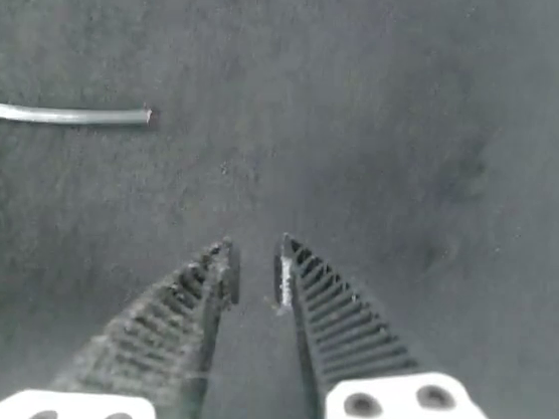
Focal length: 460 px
distance from camera to the surface at (543, 29), in inches? Return JSON. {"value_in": 9.0}
distance from camera to the surface at (363, 64), in inches? Return JSON. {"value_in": 8.2}
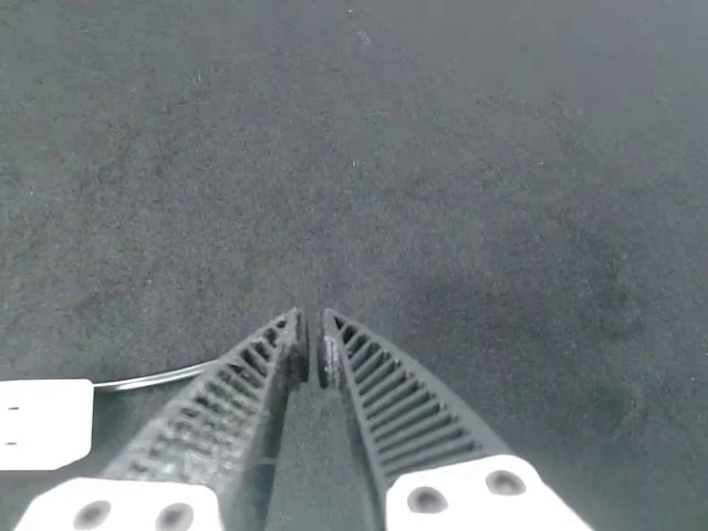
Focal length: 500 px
distance from camera to the surface at (56, 304), in inches? Return JSON. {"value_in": 8.5}
distance from camera to the surface at (389, 23), in inches? Return JSON. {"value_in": 11.4}
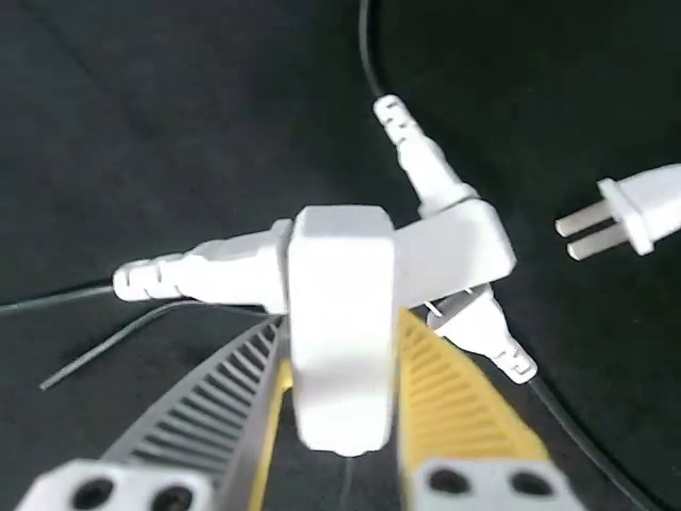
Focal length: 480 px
distance from camera to the surface at (419, 142), in inches? Return JSON. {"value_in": 5.4}
distance from camera to the surface at (575, 332), in inches? Return JSON. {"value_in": 6.5}
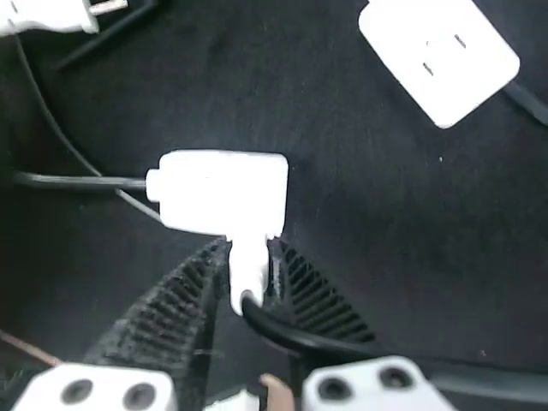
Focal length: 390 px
distance from camera to the surface at (422, 374), in inches? Return JSON. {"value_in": 3.0}
distance from camera to the surface at (274, 277), in inches? Return JSON. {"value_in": 4.7}
